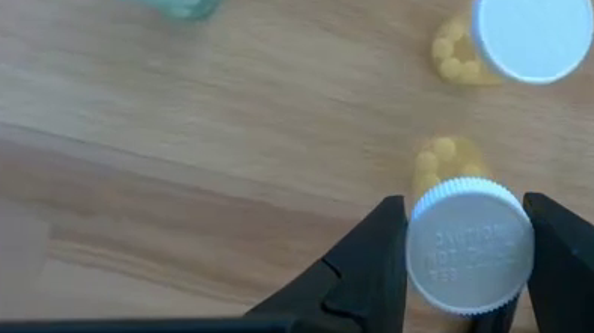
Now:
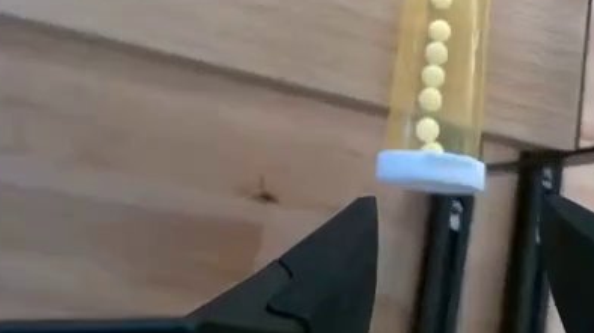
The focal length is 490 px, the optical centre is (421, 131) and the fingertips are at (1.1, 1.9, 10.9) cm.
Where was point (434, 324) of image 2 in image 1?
[494, 313]
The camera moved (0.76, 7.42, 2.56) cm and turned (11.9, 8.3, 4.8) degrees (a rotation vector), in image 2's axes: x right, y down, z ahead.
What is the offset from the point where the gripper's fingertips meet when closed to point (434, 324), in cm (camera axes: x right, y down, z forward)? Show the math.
Match in image 1: (494, 313)
Lens distortion: small
Without the rotation = (494, 313) rotated by (-11.9, -8.3, -4.8) degrees = (447, 432)
Disparity in y = 432 - 324 = 108 px
Pixels from centre = 432 - 131 = 301 px
Depth = (focal length × move down - pixels from centre × move ahead) / disparity = (490 × 7.42 - 301 × 2.56) / 108 = (3635.8 - 770.56) / 108 = 2865.24 / 108 = 26.5 cm
Right of the camera = (x - centre x) × depth / focal length = (434 - 421) × 26.5 / 490 = 0.7 cm
Down from the camera = (y - centre y) × depth / focal length = (324 - 131) × 26.5 / 490 = 10.4 cm
Offset = (right, down, depth) - fingertips = (0.7, 10.4, 26.5) - (1.1, 1.9, 10.9) = (-0.4, 8.5, 15.6) cm
Between the fingers? no
